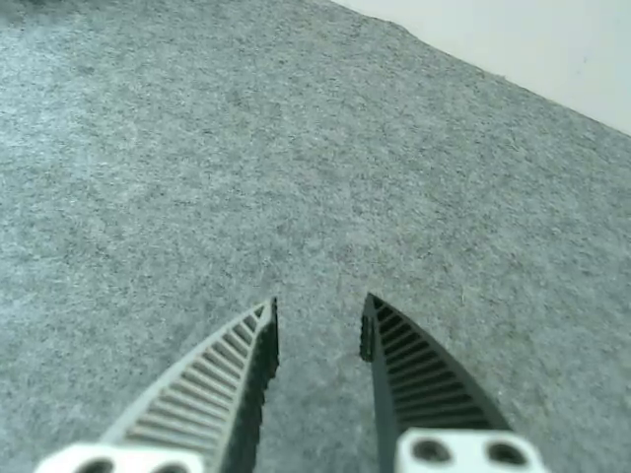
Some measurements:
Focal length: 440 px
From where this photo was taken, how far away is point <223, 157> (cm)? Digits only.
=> 26
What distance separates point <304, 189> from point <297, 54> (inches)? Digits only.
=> 6
